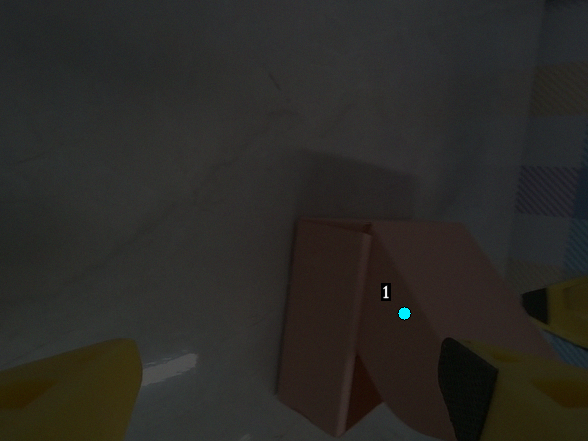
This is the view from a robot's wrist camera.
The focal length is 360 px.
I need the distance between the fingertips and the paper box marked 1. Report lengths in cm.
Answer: 7.9
